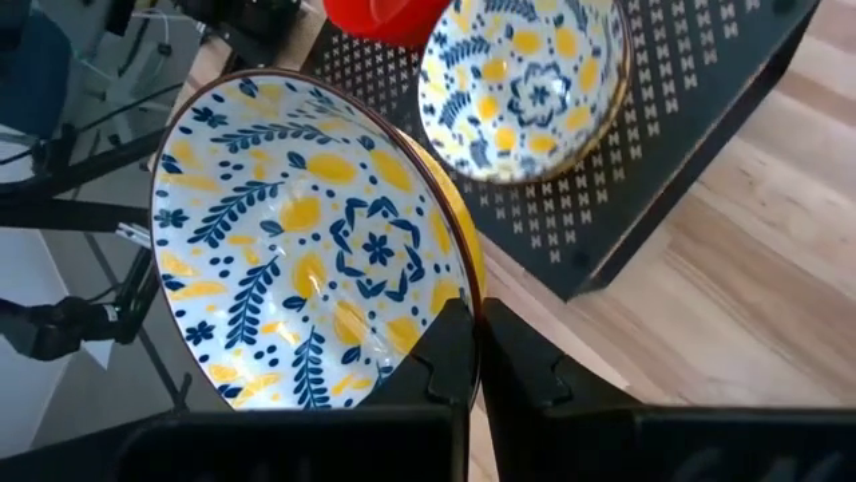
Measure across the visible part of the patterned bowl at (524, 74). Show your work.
True size ≈ 11.9 cm
Opposite edges: (419, 91), (625, 91)
Apparent size = 625 - 419 = 206 px
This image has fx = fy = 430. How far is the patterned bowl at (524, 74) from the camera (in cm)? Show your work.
Distance from the camera = focal length * true size / apparent size = 430 * 11.9 / 206 = 24.8 cm
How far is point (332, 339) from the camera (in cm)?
16.5
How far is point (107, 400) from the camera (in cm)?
258.6
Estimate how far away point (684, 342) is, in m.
0.379
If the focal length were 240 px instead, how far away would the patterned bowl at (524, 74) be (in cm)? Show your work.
Distance from the camera = focal length * true size / apparent size = 240 * 11.9 / 206 = 13.9 cm
